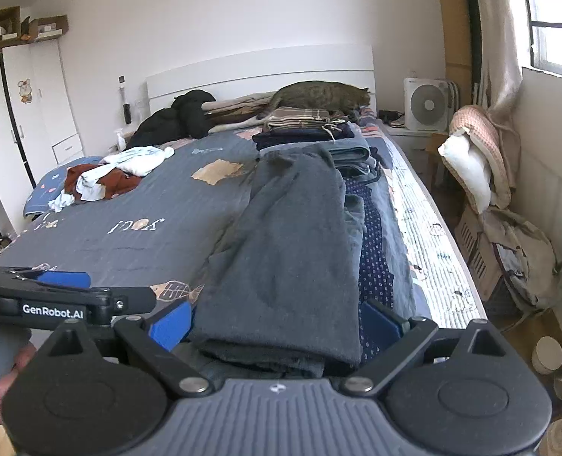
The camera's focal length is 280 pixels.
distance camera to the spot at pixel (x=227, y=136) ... 138.3cm.
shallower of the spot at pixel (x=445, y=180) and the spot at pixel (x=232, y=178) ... The spot at pixel (x=232, y=178).
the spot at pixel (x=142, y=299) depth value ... 15.1cm.
